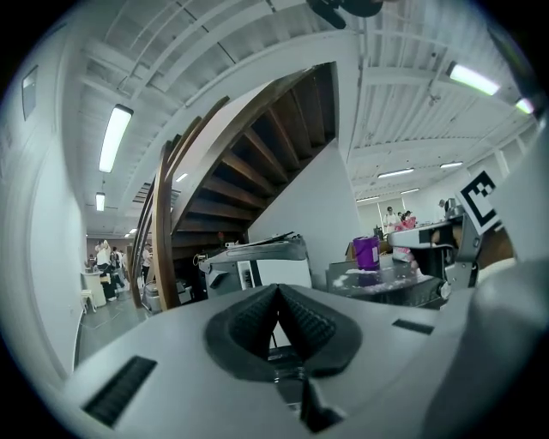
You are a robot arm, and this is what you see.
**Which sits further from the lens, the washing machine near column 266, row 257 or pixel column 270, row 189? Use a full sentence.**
As for pixel column 270, row 189 and the washing machine near column 266, row 257, the farther away is pixel column 270, row 189.

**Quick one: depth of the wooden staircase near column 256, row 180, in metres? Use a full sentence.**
From the lens, the wooden staircase near column 256, row 180 is about 1.445 m away.

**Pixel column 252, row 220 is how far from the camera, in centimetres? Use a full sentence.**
From where the picture was taken, pixel column 252, row 220 is about 208.6 cm away.

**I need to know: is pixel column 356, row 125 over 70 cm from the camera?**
yes

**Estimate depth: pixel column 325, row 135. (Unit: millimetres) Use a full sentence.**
In camera coordinates, pixel column 325, row 135 has a depth of 1688 mm.

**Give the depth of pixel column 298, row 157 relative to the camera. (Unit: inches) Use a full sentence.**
The distance between the lens and pixel column 298, row 157 is 70.4 in.

